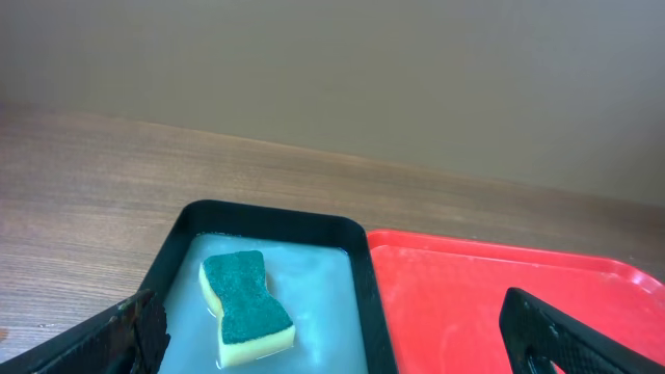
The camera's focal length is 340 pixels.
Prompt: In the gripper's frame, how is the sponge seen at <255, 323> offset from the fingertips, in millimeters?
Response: The hand-frame displacement from the fingertips to the sponge seen at <255, 323> is 57mm to the left, 125mm down and 106mm forward.

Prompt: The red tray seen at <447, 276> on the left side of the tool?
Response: no

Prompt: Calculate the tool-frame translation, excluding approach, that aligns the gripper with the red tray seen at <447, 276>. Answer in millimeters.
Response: Move the gripper 128mm to the right and 184mm down.

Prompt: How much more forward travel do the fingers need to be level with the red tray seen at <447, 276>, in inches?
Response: The red tray seen at <447, 276> is 8.8in ahead.

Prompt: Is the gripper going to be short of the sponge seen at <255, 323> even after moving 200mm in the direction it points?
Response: no

